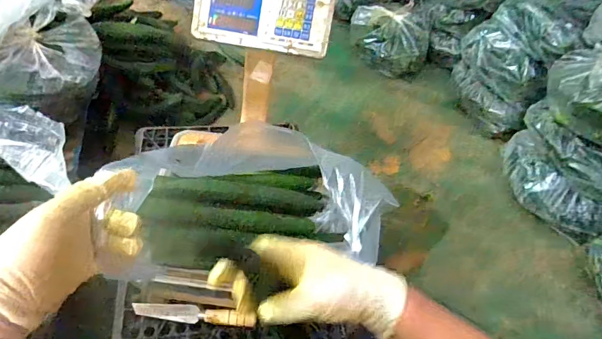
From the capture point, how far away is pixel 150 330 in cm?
65.1

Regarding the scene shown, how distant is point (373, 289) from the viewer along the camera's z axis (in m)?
0.368

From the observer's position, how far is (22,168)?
67.6cm

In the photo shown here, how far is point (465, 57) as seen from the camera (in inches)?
58.31

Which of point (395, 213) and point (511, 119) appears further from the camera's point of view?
point (511, 119)

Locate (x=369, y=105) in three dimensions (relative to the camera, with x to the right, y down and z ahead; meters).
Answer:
(0.245, -0.233, 1.490)

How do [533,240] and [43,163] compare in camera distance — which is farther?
[533,240]

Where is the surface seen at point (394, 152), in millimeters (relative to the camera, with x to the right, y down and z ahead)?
(311, -59, 1386)

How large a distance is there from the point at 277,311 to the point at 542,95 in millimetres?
1211

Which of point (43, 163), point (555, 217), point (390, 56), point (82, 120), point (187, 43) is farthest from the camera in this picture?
point (390, 56)

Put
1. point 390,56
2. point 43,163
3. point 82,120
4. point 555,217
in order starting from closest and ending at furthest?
point 43,163 < point 82,120 < point 555,217 < point 390,56

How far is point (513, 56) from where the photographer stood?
1.310 meters

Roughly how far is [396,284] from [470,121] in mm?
1225

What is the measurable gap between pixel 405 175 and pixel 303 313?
1.009 metres

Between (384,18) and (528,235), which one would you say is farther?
(384,18)

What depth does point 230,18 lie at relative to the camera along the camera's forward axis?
0.706 m

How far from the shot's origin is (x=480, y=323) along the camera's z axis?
3.411ft

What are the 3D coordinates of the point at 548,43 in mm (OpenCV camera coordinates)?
(723, -371, 1233)

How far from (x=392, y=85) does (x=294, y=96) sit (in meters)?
0.380

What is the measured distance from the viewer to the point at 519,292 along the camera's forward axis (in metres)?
1.190

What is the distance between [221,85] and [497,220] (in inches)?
38.68

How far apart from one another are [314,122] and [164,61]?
1.751 ft

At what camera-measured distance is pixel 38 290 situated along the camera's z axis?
0.290 m
